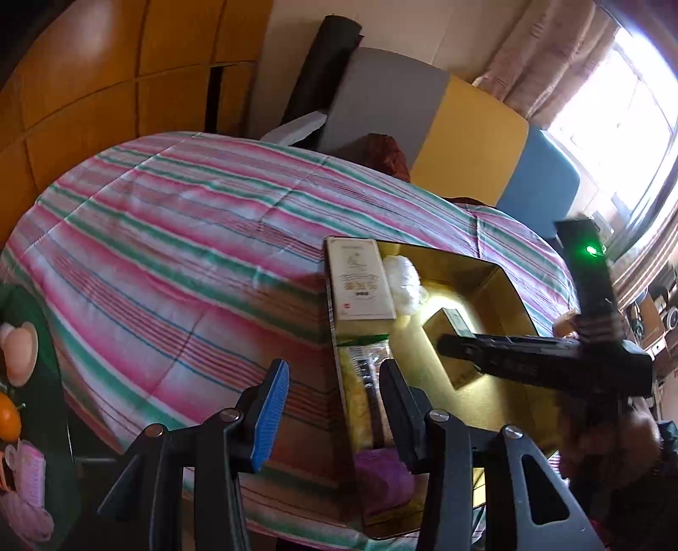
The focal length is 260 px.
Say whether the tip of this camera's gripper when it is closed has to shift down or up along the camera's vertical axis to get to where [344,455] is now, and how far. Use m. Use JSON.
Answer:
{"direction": "down", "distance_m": 0.097}

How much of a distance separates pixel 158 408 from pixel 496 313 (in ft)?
1.410

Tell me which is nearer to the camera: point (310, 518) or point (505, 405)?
point (310, 518)

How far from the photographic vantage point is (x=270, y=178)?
0.409 metres

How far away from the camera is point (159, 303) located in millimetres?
224

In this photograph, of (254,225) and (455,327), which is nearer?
(455,327)

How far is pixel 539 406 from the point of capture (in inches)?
9.27

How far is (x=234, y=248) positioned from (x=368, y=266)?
0.163 m

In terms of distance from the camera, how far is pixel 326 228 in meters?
0.358

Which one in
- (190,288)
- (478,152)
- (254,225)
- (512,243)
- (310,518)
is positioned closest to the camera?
(310,518)

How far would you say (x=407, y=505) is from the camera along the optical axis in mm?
156

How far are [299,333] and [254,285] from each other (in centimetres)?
7.3

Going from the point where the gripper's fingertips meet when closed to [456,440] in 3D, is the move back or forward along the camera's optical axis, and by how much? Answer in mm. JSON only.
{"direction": "back", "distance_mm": 69}

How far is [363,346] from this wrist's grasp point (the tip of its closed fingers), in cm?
9.4

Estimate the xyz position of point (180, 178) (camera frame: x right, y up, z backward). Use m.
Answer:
(-0.263, 0.203, -0.360)

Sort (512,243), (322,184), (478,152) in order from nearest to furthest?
(322,184) → (512,243) → (478,152)

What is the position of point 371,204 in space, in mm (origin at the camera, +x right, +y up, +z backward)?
(67, 157, -429)

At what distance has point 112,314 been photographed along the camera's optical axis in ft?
0.645

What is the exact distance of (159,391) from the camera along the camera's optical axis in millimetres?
173

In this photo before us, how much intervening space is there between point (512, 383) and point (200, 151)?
2.230 feet

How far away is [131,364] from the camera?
17.7cm

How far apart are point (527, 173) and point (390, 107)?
0.613m

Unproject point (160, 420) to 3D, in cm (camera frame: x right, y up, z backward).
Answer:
(-14.1, -10.2, -15.9)

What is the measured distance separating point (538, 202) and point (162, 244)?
1255 millimetres

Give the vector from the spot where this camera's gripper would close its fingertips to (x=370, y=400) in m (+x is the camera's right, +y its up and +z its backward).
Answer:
(0.030, -0.048, -0.061)

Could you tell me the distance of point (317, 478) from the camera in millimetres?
170

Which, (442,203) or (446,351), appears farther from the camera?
(442,203)
